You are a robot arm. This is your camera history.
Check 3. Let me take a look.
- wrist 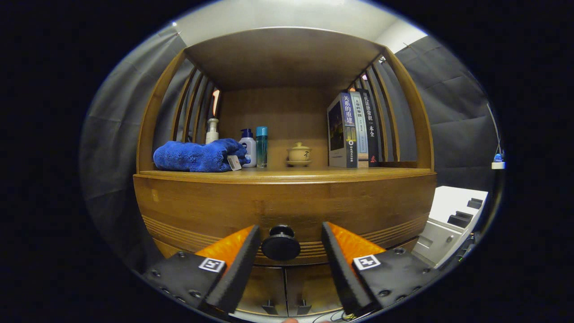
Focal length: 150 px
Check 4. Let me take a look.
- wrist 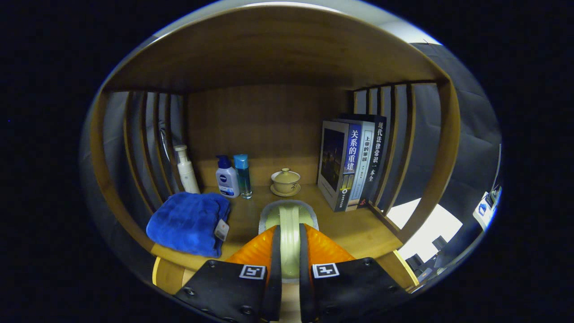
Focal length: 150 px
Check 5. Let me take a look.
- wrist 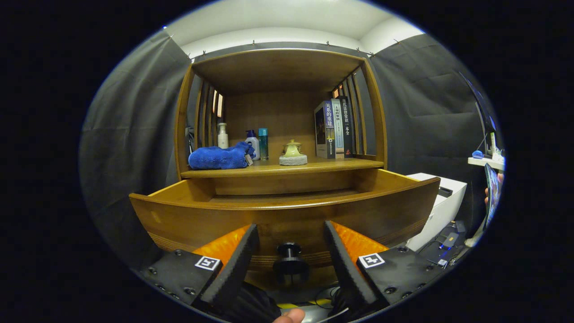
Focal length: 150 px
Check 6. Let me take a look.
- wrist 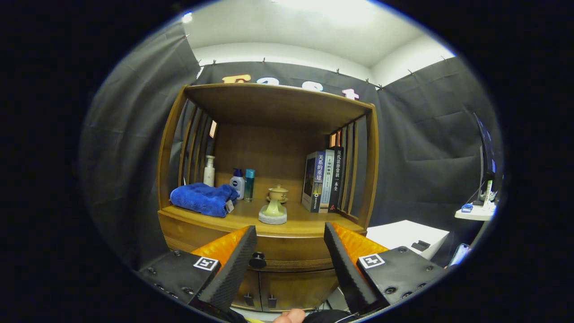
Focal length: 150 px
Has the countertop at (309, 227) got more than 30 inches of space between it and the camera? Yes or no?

No.

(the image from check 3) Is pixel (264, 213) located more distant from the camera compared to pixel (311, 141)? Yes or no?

No.

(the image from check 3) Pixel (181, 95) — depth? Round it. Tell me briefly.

11 inches.

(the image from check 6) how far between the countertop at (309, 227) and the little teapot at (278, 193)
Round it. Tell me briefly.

10 inches

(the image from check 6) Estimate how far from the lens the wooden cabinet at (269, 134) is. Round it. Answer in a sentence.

I'd say 27 inches.

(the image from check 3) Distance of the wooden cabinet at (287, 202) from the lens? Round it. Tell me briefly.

Around 7 inches.

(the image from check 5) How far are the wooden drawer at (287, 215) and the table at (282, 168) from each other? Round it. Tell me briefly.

8 inches or so.

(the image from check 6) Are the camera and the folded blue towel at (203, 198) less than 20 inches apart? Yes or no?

Yes.

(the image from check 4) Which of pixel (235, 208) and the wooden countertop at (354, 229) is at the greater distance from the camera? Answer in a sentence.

I think pixel (235, 208).

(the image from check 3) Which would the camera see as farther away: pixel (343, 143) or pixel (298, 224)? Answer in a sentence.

Pixel (343, 143) is further away.

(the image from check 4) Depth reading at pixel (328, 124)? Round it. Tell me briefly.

Looks like 15 inches.

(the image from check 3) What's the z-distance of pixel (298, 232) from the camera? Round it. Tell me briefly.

Roughly 7 inches.

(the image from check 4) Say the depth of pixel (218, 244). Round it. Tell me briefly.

Depth: 9 inches.

